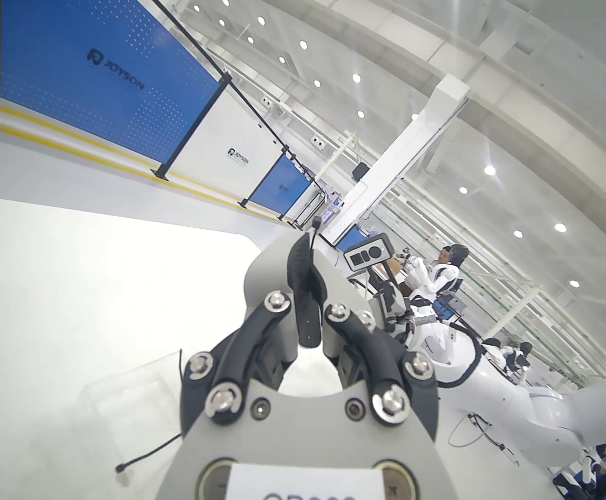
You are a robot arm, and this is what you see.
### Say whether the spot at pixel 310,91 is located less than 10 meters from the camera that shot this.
yep

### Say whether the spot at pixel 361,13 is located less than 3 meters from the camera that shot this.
nope

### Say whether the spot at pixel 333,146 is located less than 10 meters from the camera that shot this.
yep

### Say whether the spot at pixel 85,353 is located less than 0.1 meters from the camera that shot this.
nope

